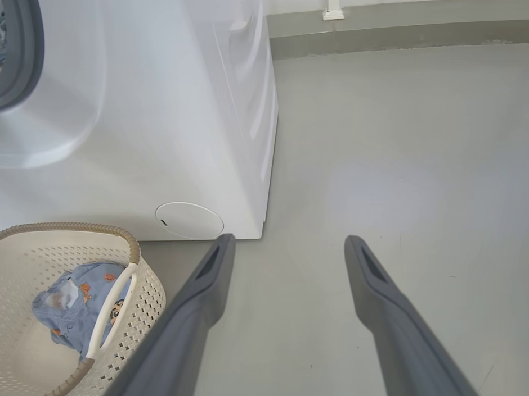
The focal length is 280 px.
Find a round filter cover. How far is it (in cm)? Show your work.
Location: (189, 220)
Endpoints: (155, 212), (222, 229)
Apparent size = √((222 − 155)² + (229 − 212)²) = 69 px
True size ≈ 10.7 cm
Distance from the camera = focal length × true size ÷ apparent size = 280 × 10.7 ÷ 69 = 43.4 cm
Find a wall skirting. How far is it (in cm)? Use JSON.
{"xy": [427, 32], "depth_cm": 81.5}
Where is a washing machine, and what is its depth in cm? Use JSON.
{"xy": [173, 108], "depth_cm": 27.5}
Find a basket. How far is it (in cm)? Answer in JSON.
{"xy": [139, 310], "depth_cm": 34.3}
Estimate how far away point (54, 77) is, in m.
0.274
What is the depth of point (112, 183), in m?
0.374
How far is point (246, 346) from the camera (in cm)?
38.6
